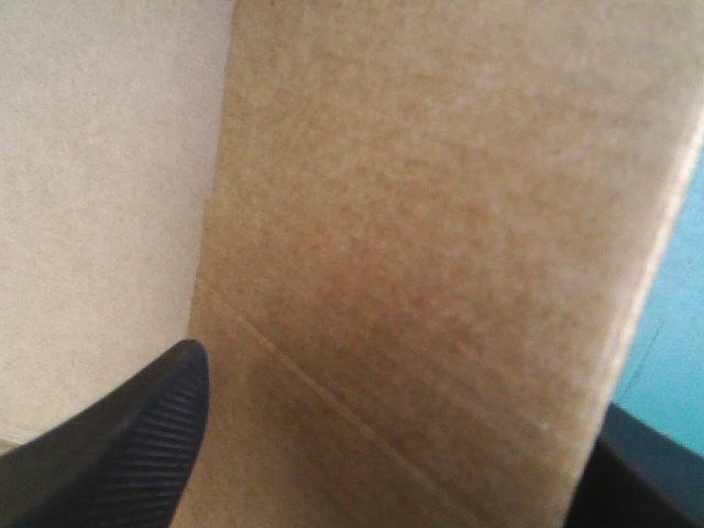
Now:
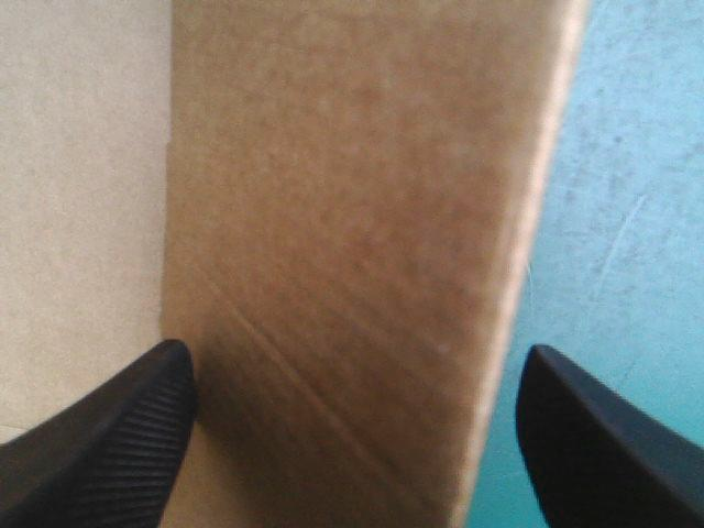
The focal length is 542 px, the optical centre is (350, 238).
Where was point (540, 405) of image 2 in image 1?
on the gripper
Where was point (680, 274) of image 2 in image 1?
[695, 247]
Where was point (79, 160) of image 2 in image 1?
[136, 168]
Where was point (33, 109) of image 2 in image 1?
[94, 124]
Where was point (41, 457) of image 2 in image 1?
on the gripper
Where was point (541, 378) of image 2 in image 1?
on the gripper
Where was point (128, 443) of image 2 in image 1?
on the gripper
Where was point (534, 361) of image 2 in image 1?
on the gripper
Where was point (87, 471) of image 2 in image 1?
on the gripper
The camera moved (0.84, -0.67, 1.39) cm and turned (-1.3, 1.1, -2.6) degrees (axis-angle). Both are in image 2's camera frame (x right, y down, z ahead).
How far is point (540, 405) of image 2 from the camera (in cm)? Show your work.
Same point in image 1: it moves with the camera, so can't triangulate
Estimated depth ≈ 10.9 cm
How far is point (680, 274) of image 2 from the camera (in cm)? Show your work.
Same point in image 1: (695, 247)
Lens distortion: small
With the camera's turn undone = (695, 247) rotated by (1.3, -1.1, 2.6) degrees = (680, 250)
Disparity in y = 250 − 274 = -24 px
Pixels from centre = 250 − 238 = 12 px
Depth = (focal length × move down − pixels from centre × move ahead) ÷ disparity = (542 × (-0.67) − 12 × 1.39) ÷ (-24) = (-363.14 − 16.68) ÷ (-24) = -379.82 ÷ (-24) = 15.8 cm
